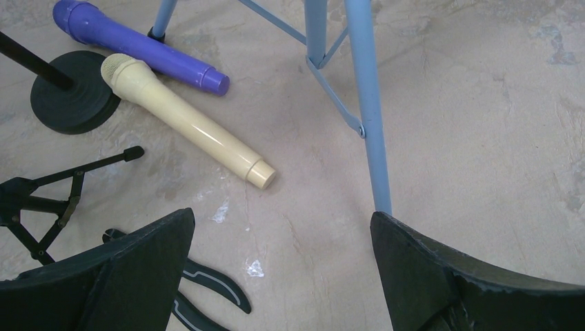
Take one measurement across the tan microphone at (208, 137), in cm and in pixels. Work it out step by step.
Physical span ~ 23.4 cm
Edges: (104, 59), (269, 183)
Span in the image = sqrt((269 - 104)**2 + (183 - 59)**2) = 206 px
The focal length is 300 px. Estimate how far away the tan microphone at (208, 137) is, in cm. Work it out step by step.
Distance = focal length * physical span / span in the image = 300 * 23.4 / 206 = 34.1 cm
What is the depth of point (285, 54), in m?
0.368
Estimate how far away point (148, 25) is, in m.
0.395
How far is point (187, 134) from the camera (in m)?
0.324
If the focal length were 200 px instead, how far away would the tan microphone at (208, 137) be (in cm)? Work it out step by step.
Distance = focal length * physical span / span in the image = 200 * 23.4 / 206 = 22.7 cm
